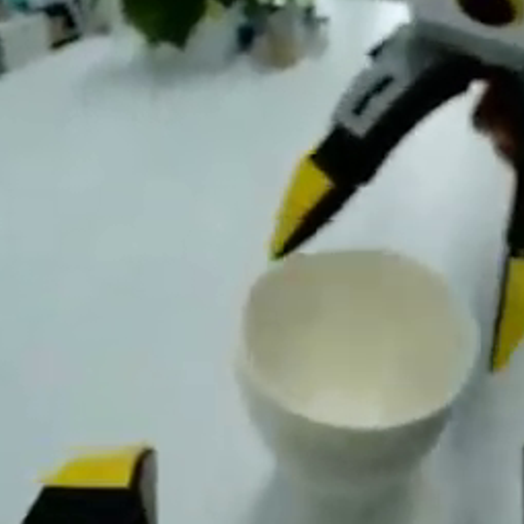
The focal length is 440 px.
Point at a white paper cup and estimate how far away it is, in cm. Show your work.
Position in the image: (358, 350)
Opposite edges: (357, 251), (357, 490)
Span in the image = 490 - 251 = 239 px
True span ~ 8.1 cm
Depth = focal length * true span / span in the image = 440 * 8.1 / 239 = 14.9 cm
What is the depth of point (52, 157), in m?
0.45
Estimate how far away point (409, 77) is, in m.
0.18
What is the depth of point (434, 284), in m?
0.15
